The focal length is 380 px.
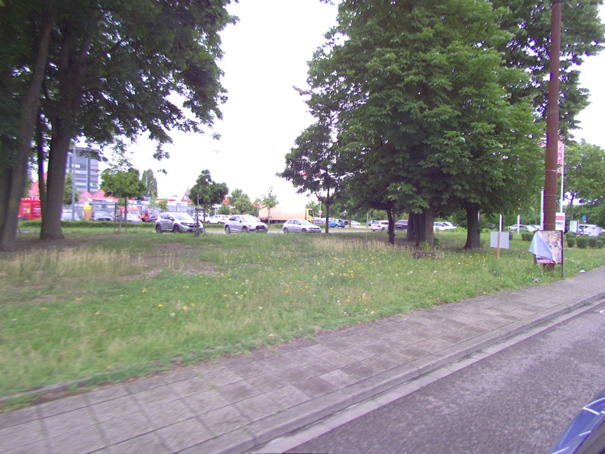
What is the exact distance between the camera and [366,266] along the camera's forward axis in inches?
366

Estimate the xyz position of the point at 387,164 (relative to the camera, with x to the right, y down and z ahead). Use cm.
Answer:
(382, -270, 1687)

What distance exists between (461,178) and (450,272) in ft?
22.6

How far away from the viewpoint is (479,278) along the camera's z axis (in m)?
8.41

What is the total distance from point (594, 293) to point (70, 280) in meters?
11.0

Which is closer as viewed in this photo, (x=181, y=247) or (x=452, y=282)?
(x=452, y=282)

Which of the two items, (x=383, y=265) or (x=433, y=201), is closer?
(x=383, y=265)

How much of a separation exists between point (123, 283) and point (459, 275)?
279 inches

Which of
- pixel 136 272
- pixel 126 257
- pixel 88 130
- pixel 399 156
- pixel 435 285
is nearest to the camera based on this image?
pixel 435 285

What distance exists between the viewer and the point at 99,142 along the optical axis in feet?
61.4

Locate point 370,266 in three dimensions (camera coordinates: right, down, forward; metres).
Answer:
(1.60, 0.88, 8.90)

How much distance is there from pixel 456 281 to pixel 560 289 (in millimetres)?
2677

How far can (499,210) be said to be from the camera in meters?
16.0

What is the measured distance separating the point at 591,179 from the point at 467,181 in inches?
1804

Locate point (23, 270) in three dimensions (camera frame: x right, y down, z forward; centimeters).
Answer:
(-636, 95, 840)

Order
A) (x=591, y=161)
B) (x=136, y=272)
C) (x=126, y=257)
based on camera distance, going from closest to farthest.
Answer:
1. (x=136, y=272)
2. (x=126, y=257)
3. (x=591, y=161)

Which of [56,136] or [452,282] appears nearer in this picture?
[452,282]

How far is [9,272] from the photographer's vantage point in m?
8.21

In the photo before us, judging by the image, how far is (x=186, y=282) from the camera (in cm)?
719

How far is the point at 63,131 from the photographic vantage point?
1604cm

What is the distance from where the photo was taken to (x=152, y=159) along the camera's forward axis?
64.2 feet

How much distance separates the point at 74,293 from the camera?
6.38m

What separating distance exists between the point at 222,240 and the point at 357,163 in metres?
8.59
